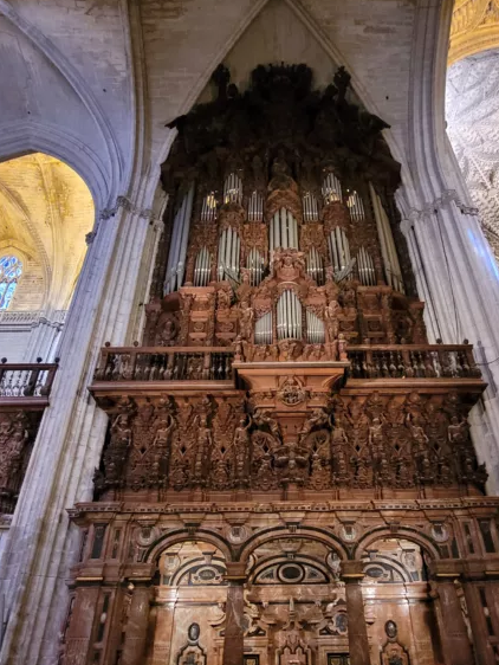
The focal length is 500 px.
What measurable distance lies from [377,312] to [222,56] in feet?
28.5

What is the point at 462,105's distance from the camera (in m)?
17.1

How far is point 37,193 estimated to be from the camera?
57.0 ft

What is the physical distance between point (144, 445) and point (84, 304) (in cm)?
309

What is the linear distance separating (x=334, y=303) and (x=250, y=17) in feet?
30.4

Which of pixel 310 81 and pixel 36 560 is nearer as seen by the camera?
pixel 36 560

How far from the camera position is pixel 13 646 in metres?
5.80

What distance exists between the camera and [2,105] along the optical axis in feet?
43.3

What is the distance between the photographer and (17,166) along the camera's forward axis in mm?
17109

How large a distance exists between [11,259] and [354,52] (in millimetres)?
12865

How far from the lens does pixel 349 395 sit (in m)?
7.72

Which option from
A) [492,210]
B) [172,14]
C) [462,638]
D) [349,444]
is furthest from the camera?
[492,210]

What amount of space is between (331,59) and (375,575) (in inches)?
497

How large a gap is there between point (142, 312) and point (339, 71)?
839cm

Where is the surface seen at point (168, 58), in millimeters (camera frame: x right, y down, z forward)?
(-2014, -6917, 13534)

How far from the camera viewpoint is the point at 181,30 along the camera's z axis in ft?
44.5

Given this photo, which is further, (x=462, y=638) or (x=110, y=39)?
(x=110, y=39)

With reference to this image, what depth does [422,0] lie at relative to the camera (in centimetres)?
1258

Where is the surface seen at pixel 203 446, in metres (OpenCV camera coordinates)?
(-0.67, 1.75, 7.46)

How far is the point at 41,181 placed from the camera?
1720cm

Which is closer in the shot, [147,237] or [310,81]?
[147,237]

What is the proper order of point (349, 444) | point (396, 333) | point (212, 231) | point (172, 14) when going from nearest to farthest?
point (349, 444) → point (396, 333) → point (212, 231) → point (172, 14)

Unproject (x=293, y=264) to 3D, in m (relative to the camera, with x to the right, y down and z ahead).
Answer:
(0.85, -1.20, 9.30)
